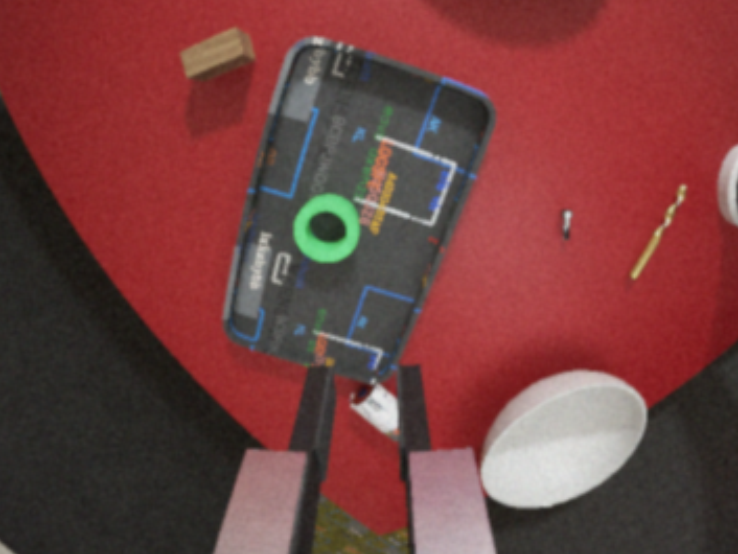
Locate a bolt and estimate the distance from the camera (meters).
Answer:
(565, 222), 0.296 meters

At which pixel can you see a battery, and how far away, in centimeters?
(377, 408), 34.3 centimeters

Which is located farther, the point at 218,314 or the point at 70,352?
the point at 70,352

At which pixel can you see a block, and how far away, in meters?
(218, 55), 0.230 meters

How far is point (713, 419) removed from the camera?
0.387m

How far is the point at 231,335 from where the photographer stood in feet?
1.084

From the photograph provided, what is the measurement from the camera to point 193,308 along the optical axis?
34.3 cm

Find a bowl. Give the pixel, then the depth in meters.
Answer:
[561,437], 0.394 meters

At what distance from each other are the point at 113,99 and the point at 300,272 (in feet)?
0.763

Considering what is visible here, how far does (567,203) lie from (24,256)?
77.0 cm

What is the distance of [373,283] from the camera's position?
12.84 inches

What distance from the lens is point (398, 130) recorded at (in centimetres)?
27.8

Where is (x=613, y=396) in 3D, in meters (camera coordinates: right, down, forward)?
(0.259, 0.128, 0.346)

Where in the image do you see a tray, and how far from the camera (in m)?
(394, 193), 0.297 m

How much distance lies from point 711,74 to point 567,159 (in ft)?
0.659

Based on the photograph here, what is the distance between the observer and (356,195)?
0.298 meters

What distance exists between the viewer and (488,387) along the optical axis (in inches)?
14.62

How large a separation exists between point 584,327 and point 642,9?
31.0 centimetres

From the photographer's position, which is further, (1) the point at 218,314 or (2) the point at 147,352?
(2) the point at 147,352

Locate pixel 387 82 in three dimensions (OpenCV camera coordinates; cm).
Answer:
(1.3, -14.3, 26.4)

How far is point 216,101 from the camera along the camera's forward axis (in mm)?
272

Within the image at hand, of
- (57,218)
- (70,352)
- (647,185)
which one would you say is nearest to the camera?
(647,185)
